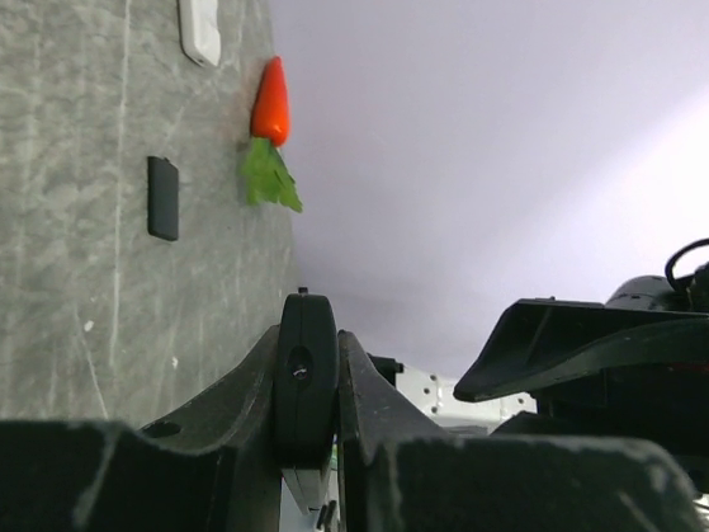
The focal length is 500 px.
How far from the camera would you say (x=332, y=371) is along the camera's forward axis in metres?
0.104

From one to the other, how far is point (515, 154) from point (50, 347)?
675mm

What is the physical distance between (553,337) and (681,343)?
0.058m

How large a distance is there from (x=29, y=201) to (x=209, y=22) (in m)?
0.262

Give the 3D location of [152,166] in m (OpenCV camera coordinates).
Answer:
(-0.143, -0.070, 0.347)

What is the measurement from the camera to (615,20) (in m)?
0.697

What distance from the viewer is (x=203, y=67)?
17.94 inches

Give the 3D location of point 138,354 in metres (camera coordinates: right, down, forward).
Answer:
(-0.143, 0.059, 0.322)

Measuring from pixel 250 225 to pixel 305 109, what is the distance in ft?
0.902

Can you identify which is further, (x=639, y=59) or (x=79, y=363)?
(x=639, y=59)

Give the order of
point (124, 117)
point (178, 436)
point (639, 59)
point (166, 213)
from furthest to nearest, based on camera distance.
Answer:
1. point (639, 59)
2. point (166, 213)
3. point (124, 117)
4. point (178, 436)

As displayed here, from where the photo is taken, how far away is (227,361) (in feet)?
1.564

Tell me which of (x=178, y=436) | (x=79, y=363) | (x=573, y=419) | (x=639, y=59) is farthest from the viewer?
(x=639, y=59)

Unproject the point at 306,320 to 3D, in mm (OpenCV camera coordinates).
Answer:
(-11, 12, 111)

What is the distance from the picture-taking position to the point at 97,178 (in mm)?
288

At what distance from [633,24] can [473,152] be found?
0.265 meters

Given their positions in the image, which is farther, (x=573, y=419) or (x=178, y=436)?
(x=573, y=419)

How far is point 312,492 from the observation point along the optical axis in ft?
0.418

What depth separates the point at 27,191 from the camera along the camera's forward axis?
9.18 inches

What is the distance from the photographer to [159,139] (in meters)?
0.366

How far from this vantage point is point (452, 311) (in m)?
0.821

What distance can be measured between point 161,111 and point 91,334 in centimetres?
18.4

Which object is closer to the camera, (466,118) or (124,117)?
(124,117)
